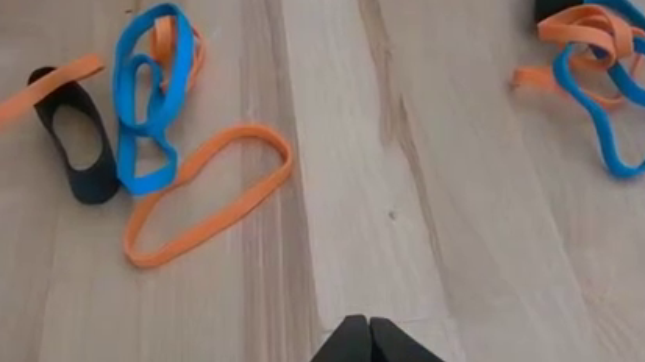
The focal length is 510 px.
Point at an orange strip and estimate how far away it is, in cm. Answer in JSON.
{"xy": [236, 209], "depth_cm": 19.1}
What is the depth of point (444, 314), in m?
0.174
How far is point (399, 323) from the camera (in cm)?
17.3
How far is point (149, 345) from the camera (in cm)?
16.8
